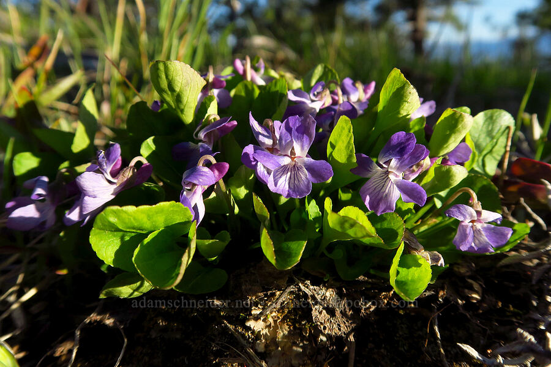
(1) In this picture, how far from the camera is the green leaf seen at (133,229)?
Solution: Roughly 11.0cm
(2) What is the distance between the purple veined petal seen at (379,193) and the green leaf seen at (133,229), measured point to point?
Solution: Roughly 5.6cm
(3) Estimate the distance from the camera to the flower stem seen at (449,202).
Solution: Roughly 11.9cm
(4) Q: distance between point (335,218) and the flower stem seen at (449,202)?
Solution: Roughly 3.5cm
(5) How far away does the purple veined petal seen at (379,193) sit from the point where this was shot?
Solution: Roughly 10.5cm
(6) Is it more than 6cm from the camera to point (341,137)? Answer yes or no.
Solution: Yes
